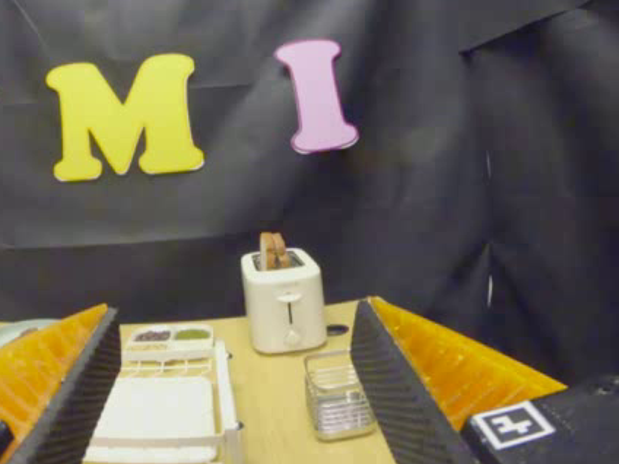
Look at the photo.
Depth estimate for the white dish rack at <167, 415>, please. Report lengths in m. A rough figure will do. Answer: 0.54 m
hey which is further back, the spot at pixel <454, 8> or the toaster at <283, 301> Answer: the spot at pixel <454, 8>
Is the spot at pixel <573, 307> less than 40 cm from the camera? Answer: no
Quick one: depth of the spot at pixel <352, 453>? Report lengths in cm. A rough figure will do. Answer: 47 cm
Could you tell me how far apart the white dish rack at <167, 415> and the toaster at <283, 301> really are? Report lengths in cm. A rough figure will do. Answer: 29 cm
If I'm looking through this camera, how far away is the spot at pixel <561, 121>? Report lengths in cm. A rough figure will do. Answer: 87 cm
